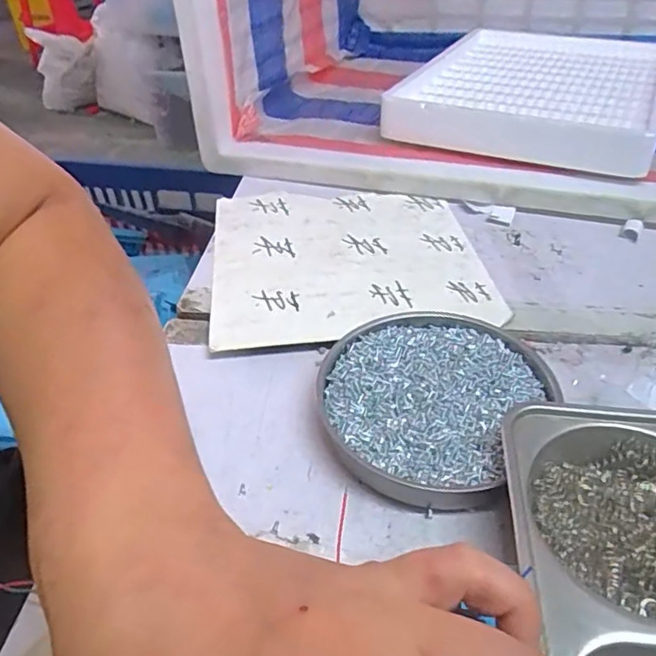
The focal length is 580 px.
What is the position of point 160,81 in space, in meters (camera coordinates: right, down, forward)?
(-0.586, -0.866, 2.098)

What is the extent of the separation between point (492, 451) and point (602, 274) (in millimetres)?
216

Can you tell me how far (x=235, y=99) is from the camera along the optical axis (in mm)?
587

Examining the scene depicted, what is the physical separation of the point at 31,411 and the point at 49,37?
2.738 metres

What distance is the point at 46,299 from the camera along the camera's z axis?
254 millimetres

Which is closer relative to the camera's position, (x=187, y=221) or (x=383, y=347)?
(x=383, y=347)

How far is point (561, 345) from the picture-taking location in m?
0.389

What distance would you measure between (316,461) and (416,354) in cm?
9.4

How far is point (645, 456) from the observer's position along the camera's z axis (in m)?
0.285

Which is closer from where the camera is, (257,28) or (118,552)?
(118,552)

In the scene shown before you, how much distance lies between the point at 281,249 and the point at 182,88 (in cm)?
181.5

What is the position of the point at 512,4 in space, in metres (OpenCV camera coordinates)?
(0.244, -0.426, 0.768)

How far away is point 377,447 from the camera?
313 mm

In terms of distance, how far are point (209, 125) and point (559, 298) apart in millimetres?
367

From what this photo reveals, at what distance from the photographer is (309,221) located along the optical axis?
514 mm

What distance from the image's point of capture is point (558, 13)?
76.5cm

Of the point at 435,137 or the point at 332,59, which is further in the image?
the point at 332,59

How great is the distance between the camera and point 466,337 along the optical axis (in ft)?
1.215

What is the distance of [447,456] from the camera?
0.306 metres

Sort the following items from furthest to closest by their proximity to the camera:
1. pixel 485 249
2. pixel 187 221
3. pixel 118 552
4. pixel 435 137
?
pixel 187 221 > pixel 435 137 > pixel 485 249 > pixel 118 552

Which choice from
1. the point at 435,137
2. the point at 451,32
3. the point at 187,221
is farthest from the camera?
the point at 187,221

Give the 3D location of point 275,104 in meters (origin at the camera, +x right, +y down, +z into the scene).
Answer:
(-0.060, -0.255, 0.674)

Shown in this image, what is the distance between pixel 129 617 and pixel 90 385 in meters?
0.109
